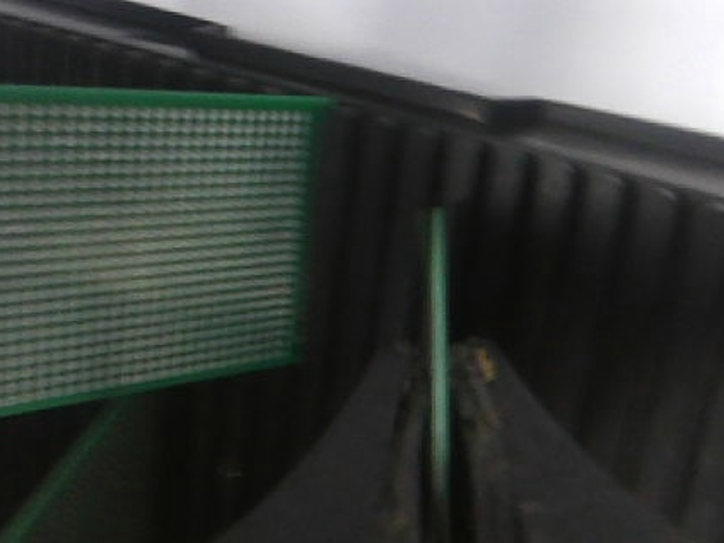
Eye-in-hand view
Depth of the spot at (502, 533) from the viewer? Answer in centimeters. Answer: 8.0 centimeters.
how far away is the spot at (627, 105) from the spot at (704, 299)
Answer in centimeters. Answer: 5.3 centimeters.
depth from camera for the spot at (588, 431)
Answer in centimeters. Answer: 15.8 centimeters.
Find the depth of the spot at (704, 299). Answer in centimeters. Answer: 14.1 centimeters.
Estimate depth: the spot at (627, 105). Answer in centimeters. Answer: 17.5 centimeters.
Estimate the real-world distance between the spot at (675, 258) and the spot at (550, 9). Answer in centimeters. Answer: 6.9 centimeters.
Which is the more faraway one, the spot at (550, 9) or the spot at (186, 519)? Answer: The spot at (186, 519).
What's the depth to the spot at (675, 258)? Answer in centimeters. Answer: 14.2 centimeters.
